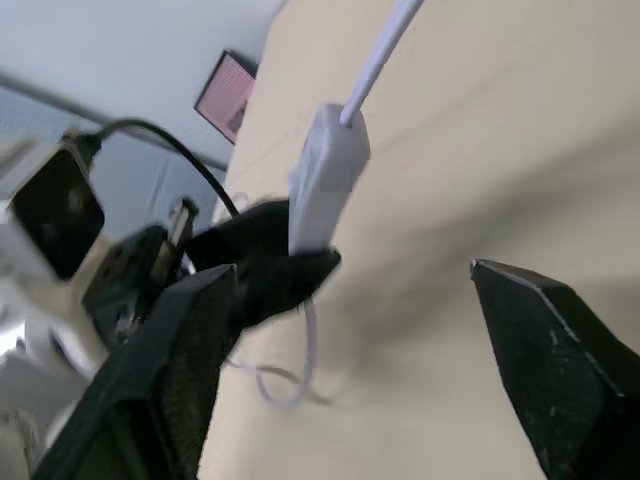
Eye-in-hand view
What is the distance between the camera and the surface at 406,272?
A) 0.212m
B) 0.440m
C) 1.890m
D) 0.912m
A
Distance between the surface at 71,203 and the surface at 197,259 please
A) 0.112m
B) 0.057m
B
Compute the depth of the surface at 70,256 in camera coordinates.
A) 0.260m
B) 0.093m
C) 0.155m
C
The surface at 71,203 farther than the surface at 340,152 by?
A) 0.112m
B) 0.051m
B
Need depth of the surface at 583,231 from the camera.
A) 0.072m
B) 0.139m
B
